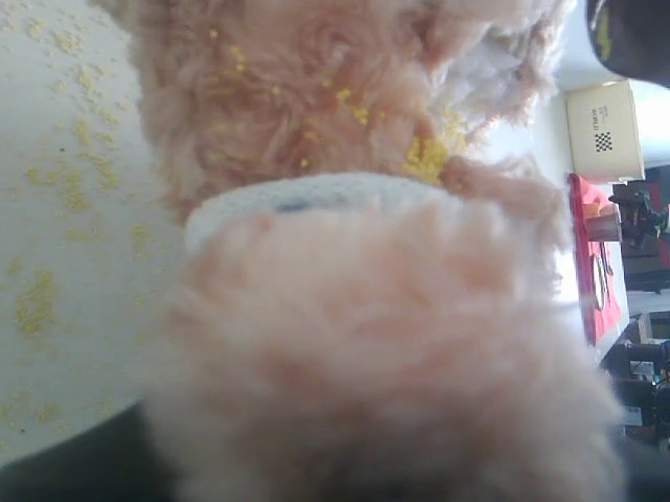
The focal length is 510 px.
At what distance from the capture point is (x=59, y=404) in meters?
0.206

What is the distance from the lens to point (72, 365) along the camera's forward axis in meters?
0.212

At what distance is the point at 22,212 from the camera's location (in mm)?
204

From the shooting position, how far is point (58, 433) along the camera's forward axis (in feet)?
0.669

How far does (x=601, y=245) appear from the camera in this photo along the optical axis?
139.5 centimetres

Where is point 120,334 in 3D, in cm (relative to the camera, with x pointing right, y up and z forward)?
(-9.5, -4.8, 23.1)

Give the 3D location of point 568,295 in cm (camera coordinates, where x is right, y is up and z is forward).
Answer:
(48.8, -14.1, 107.5)

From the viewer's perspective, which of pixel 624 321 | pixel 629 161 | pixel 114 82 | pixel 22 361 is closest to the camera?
pixel 22 361

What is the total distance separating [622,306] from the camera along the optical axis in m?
1.667

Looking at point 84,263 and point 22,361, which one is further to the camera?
point 84,263

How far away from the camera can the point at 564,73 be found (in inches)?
46.04

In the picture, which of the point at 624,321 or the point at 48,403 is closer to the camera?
the point at 48,403

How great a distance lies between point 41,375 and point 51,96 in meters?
0.114

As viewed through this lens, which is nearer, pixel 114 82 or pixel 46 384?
pixel 46 384

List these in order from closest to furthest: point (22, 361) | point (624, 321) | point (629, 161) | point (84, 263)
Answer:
point (22, 361), point (84, 263), point (629, 161), point (624, 321)

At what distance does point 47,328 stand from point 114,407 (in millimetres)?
46

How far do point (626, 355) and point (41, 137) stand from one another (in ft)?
5.697

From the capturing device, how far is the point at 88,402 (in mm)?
216

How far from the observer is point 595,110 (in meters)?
1.253

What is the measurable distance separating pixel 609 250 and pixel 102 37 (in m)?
1.642

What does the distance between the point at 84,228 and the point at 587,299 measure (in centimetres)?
120.1

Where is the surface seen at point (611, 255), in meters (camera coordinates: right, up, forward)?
(0.865, -0.088, 1.615)

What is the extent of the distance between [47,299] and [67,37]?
0.115m
